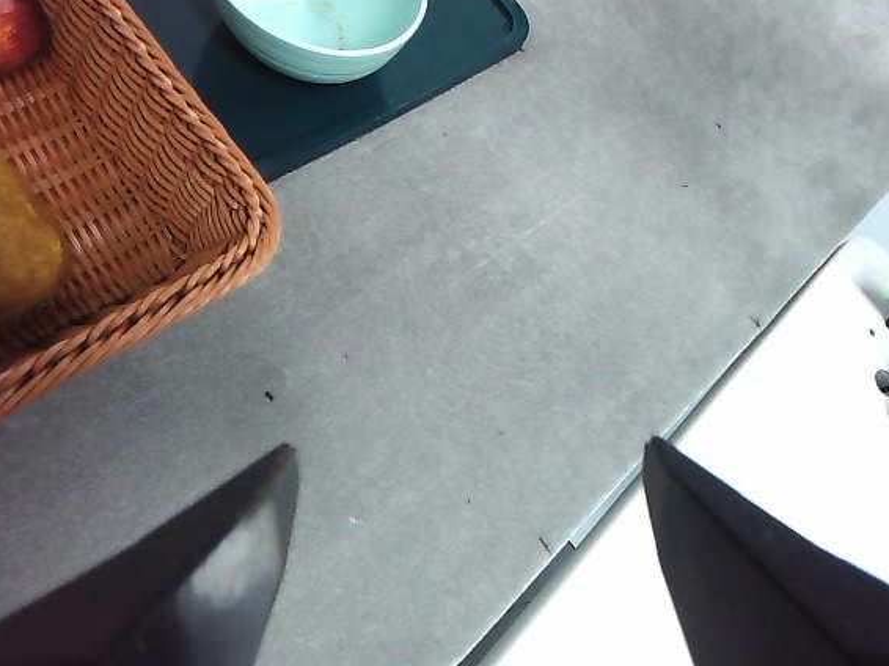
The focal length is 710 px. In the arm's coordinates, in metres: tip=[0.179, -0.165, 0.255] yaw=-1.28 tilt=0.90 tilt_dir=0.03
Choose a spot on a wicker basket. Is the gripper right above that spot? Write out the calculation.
Wicker basket: pixel (167, 214)
Spot straight below the gripper: (317, 597)
Gap right in the image ≈ -0.091 m
Gap up in the image ≈ 0.167 m
Image right, in the arm's axes = (cos(yaw), sin(yaw)) = (cos(-1.28), sin(-1.28)) = (0.287, -0.958)
Image up, in the arm's axes = (-sin(yaw), cos(yaw)) = (0.958, 0.287)
Move = gap right × image right + gap up × image up = -0.091 × (0.287, -0.958) + 0.167 × (0.958, 0.287) = (0.134, 0.135) m
Target = tip + move = (0.179, -0.165) + (0.134, 0.135) = (0.313, -0.030) m
Distance to move = √(0.134² + 0.135²) = 0.190 m
Lined up (within 0.02 m)? 0.190 ≥ 0.02, so no
